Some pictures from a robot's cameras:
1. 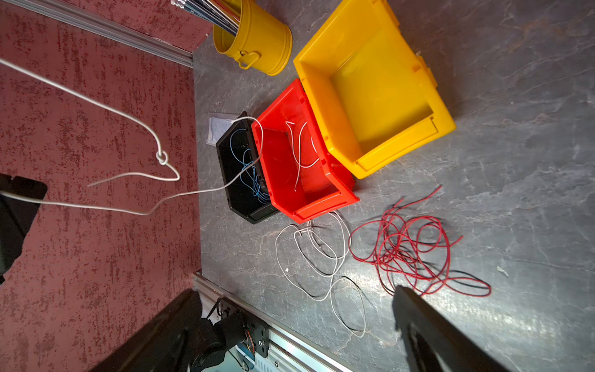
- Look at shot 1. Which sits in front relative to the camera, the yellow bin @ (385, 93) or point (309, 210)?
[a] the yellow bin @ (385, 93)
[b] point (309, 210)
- [a] the yellow bin @ (385, 93)
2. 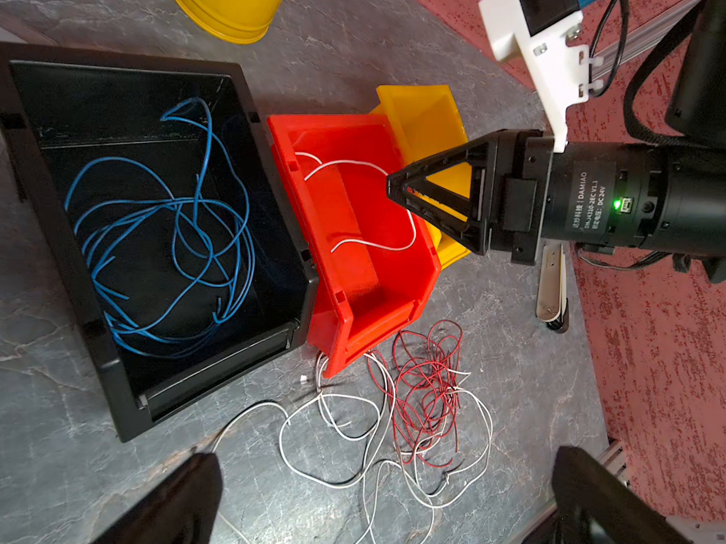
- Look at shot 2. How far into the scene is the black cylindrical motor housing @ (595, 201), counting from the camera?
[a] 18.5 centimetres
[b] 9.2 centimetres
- [a] 18.5 centimetres
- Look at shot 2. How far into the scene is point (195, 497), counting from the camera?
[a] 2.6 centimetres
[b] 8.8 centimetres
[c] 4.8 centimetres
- [b] 8.8 centimetres
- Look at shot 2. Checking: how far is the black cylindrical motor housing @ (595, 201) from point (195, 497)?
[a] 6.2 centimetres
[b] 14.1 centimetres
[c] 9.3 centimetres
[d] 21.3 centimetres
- [d] 21.3 centimetres
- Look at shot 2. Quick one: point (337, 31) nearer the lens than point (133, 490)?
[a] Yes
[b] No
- [b] No
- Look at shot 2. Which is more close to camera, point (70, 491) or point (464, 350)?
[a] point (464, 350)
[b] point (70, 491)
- [b] point (70, 491)
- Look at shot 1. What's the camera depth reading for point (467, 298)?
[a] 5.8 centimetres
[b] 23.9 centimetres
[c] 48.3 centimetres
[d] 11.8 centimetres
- [b] 23.9 centimetres
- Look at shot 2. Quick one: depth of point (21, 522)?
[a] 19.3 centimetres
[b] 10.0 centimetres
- [a] 19.3 centimetres
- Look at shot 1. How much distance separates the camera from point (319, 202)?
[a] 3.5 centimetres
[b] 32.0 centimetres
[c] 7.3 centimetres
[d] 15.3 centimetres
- [b] 32.0 centimetres
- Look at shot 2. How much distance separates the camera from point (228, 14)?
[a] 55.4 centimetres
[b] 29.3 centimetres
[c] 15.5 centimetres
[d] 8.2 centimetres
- [b] 29.3 centimetres
